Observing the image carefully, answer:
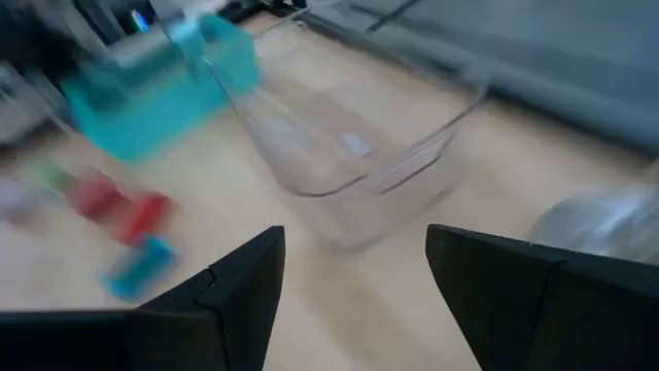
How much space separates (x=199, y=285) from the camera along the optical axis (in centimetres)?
6.5

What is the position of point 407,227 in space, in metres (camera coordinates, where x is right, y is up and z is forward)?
(0.073, -0.040, 0.307)

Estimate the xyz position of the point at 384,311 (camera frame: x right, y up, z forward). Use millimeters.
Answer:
(45, -102, 266)

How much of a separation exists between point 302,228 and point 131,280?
0.18 metres

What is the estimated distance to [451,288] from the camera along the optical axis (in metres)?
0.09

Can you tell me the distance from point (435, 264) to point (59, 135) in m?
0.68

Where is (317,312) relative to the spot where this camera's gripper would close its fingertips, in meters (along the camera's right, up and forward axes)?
(-0.019, -0.089, 0.169)

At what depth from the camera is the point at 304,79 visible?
48.9 centimetres

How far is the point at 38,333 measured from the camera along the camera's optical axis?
3.4cm

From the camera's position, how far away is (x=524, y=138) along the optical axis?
33.5 cm

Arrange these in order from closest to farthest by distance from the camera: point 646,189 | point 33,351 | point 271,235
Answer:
point 33,351 < point 271,235 < point 646,189

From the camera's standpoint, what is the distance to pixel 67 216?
1.397 feet

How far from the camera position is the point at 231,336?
63 millimetres

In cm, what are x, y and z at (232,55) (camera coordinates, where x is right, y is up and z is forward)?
(-13.3, 17.8, 46.2)

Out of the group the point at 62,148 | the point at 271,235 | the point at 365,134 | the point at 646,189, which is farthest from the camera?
the point at 62,148

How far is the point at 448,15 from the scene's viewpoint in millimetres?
543

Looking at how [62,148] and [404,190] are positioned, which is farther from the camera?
[62,148]

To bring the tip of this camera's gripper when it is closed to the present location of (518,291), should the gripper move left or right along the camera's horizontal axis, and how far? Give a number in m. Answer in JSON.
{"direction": "right", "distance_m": 0.026}

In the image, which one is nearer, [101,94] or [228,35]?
[228,35]

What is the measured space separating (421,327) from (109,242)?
348 millimetres

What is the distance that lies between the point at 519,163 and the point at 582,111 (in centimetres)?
7.7

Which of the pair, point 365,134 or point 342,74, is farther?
point 342,74

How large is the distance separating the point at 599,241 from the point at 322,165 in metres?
0.25

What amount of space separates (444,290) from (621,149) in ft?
1.02

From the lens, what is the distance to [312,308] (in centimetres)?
28.1

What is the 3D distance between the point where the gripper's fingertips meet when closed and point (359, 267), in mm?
194

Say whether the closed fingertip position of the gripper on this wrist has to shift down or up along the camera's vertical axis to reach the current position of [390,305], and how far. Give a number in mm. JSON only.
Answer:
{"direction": "down", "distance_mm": 80}
